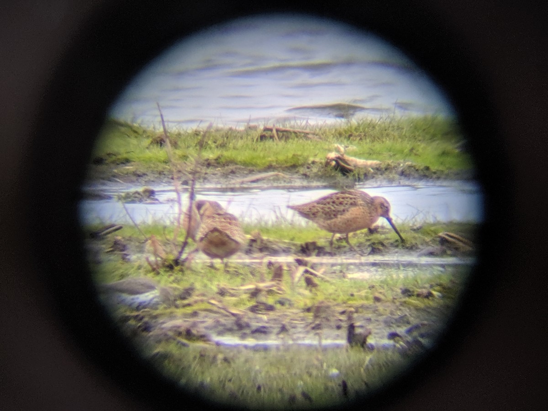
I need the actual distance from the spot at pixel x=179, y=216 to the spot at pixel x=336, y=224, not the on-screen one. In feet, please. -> 1ft.
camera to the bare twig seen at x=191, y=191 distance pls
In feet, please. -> 4ft.
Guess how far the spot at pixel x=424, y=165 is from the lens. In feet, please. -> 4ft.
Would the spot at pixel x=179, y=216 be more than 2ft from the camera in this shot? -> Yes.
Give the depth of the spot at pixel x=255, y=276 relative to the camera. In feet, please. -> 4ft.
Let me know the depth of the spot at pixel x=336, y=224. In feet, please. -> 4ft.
